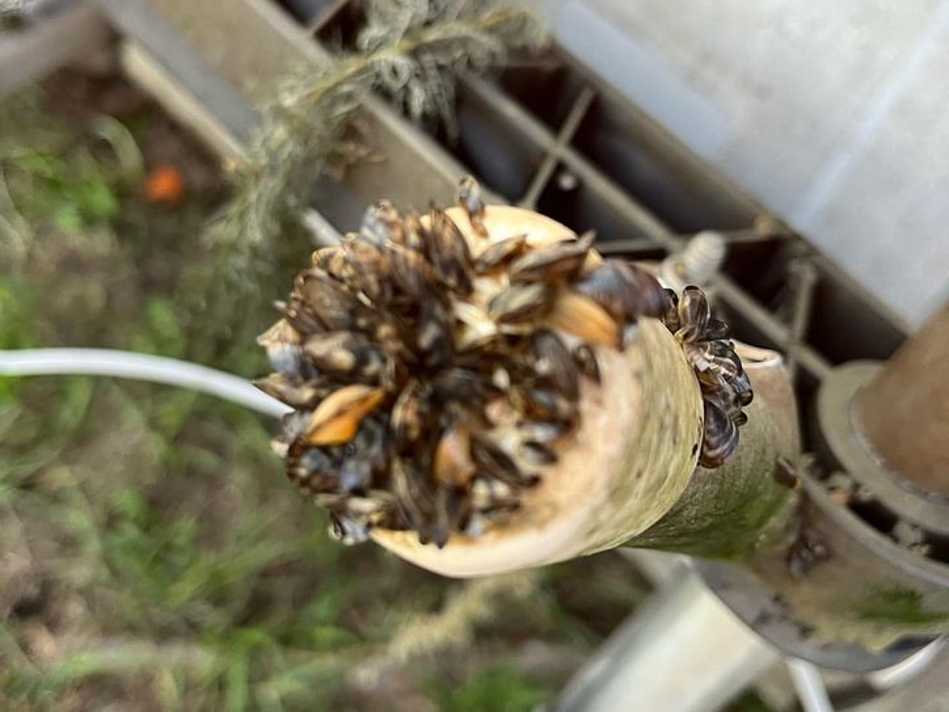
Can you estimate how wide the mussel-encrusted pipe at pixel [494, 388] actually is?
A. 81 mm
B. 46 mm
A.

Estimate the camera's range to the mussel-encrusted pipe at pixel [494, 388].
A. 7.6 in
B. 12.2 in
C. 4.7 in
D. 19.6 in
B.

